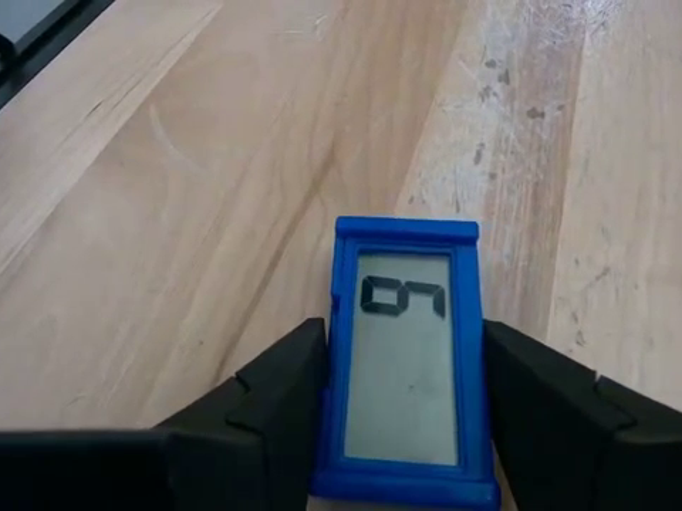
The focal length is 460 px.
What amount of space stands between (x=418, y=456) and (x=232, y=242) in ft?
0.22

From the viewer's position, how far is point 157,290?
0.374ft

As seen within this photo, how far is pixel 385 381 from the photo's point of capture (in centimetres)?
9.4

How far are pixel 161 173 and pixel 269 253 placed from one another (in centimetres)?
4.2

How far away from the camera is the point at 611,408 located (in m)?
0.06

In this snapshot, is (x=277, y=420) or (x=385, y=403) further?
(x=385, y=403)

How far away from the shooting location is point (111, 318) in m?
0.11

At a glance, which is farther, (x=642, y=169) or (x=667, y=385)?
(x=642, y=169)

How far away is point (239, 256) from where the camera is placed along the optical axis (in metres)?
0.12

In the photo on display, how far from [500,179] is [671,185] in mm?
44

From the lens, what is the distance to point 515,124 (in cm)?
13.1

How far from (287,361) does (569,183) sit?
0.289 ft

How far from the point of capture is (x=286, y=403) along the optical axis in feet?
0.22

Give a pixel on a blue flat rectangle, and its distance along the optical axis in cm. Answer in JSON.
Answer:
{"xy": [404, 359], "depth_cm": 9.6}

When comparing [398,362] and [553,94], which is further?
[553,94]

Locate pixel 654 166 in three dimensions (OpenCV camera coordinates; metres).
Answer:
(0.084, -0.024, 0.120)

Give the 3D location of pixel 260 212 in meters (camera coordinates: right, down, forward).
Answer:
(-0.021, -0.011, 0.123)

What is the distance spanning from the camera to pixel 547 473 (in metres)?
0.07
